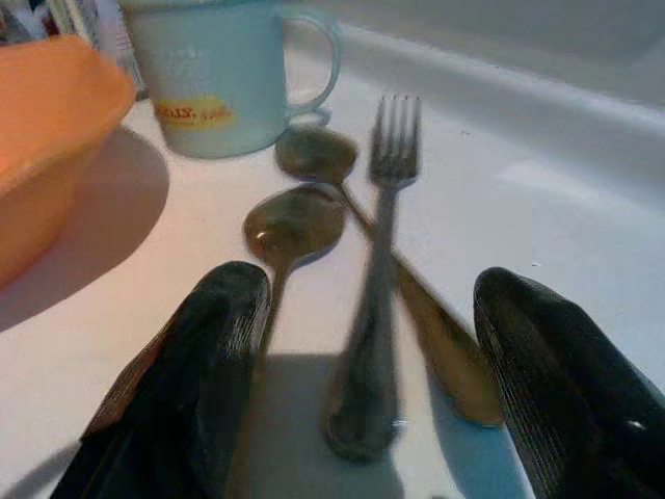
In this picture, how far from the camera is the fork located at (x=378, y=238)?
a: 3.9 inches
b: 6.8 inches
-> b
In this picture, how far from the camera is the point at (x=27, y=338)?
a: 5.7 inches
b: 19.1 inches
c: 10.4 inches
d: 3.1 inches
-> a
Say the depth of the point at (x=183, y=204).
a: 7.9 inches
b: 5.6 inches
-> a
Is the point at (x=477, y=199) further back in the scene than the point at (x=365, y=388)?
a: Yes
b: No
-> a
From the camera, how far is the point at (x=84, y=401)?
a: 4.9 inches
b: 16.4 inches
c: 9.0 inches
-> a
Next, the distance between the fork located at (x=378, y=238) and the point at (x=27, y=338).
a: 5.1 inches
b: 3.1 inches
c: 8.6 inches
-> a
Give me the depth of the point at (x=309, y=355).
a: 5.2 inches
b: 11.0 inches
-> a
